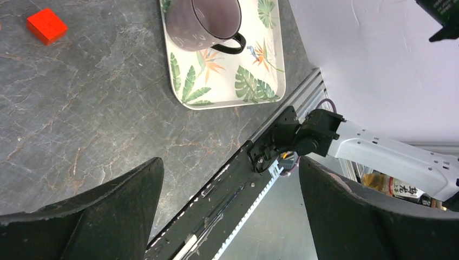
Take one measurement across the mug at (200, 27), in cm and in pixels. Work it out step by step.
Actual size ≈ 11.2 cm
Edges: (166, 27), (240, 27)
Size in the image = 240 − 166 = 74 px
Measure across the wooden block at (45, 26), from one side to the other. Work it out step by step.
Actual size ≈ 3.0 cm
Edges: (36, 35), (56, 16)
Size in the image = √((56 − 36)² + (35 − 16)²) = 28 px
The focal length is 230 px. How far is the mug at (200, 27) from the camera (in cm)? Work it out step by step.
Distance = focal length × actual size / size in the image = 230 × 11.2 / 74 = 34.8 cm
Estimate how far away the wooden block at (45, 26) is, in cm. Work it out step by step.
Distance = focal length × actual size / size in the image = 230 × 3.0 / 28 = 24.6 cm
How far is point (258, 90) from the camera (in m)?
0.516
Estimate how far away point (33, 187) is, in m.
0.257
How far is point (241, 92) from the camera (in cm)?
47.8
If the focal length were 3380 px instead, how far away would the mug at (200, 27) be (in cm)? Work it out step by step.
Distance = focal length × actual size / size in the image = 3380 × 11.2 / 74 = 511.6 cm
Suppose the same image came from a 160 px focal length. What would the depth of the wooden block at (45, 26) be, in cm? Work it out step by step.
Distance = focal length × actual size / size in the image = 160 × 3.0 / 28 = 17.1 cm
